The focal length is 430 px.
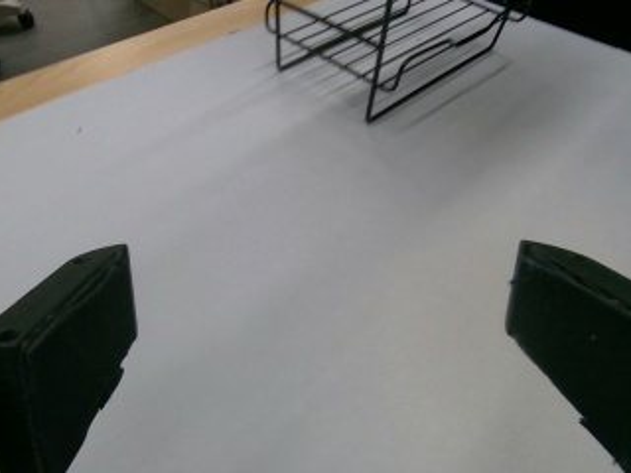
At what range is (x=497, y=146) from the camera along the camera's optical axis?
1.130 ft

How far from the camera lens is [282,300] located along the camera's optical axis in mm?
238

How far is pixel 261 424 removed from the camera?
195 millimetres

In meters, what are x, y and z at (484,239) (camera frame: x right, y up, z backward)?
(0.105, -0.002, -0.280)

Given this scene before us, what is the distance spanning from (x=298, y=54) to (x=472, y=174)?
210 mm

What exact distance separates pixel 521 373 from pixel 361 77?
0.879 ft

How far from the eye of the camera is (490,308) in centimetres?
24.7

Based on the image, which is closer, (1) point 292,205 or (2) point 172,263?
(2) point 172,263

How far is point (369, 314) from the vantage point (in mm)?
237

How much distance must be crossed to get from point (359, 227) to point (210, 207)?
0.10 meters

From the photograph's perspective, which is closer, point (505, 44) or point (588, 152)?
point (588, 152)

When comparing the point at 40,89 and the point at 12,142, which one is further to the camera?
the point at 40,89

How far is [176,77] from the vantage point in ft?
1.22

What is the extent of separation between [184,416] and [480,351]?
152mm

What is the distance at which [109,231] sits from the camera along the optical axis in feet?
0.85

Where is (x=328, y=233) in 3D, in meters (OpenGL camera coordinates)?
(0.007, 0.002, -0.273)

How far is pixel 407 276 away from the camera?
0.840ft
